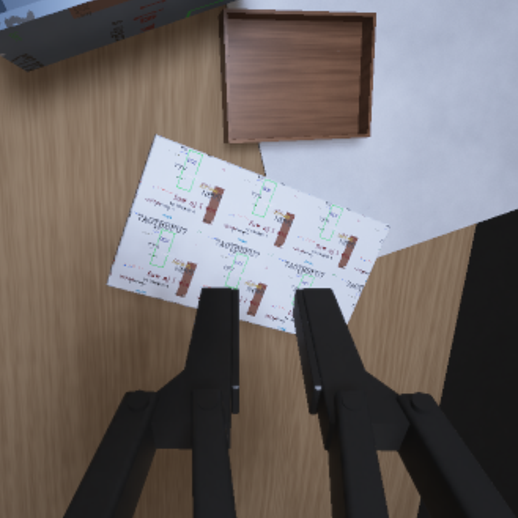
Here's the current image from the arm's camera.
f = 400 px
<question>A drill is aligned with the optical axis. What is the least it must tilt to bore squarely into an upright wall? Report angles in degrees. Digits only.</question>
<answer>66</answer>
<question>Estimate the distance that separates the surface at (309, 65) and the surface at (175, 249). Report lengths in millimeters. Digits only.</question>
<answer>149</answer>
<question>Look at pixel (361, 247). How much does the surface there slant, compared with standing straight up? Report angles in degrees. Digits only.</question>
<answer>90</answer>
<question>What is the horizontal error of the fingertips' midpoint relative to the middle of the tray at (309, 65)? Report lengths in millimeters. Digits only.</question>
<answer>109</answer>
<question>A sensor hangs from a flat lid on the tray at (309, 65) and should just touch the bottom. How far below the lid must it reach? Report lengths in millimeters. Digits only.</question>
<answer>13</answer>
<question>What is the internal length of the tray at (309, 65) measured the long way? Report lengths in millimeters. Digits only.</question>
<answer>94</answer>
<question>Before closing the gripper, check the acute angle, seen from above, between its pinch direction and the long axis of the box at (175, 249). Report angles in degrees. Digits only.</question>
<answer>21</answer>
